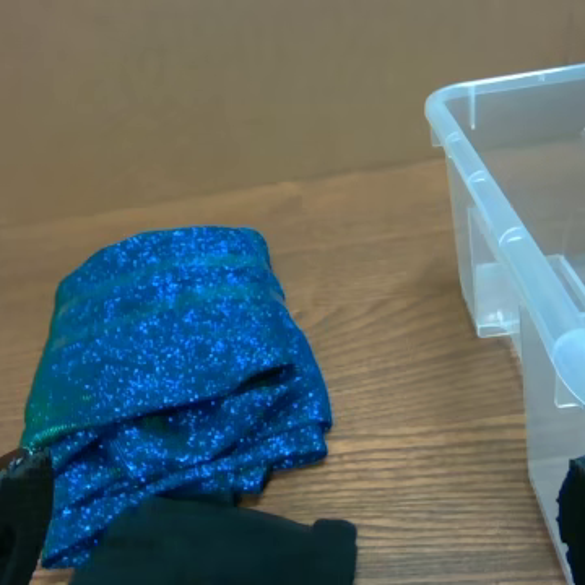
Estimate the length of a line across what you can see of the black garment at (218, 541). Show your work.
Actual span ≈ 11.3 cm
Endpoints: (101, 541), (356, 541)
Span in pixels = 356 - 101 = 255 px
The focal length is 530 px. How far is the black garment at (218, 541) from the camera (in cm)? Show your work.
Distance from the camera = focal length × actual span / span in pixels = 530 × 11.3 / 255 = 23.5 cm
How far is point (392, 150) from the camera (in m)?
0.582
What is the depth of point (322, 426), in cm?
28.8
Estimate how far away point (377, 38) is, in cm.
51.9
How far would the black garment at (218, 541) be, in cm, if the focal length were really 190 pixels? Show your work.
Distance from the camera = focal length × actual span / span in pixels = 190 × 11.3 / 255 = 8.4 cm
